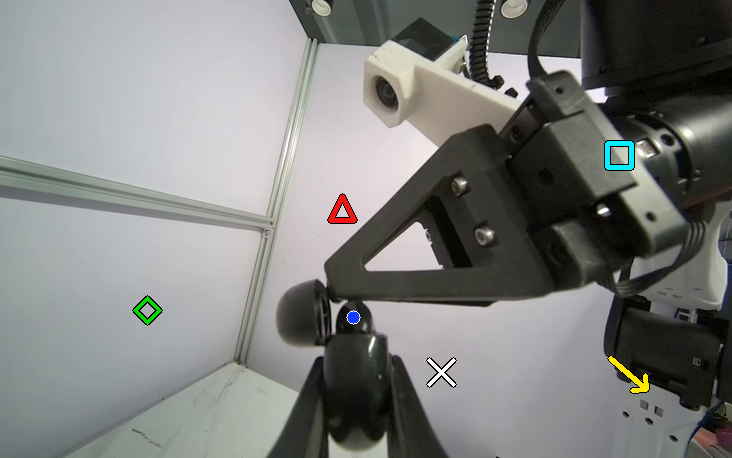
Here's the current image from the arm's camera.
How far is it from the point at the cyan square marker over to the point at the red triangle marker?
68.9 cm.
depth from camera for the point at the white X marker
65.7 cm.
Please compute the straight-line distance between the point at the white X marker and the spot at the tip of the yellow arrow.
43.2 cm.
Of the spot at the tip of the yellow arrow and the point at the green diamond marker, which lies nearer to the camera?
The spot at the tip of the yellow arrow.
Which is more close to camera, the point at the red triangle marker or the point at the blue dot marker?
The point at the blue dot marker.
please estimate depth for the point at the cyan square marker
8.0 cm.
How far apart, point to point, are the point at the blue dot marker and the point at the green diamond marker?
59.4 cm.
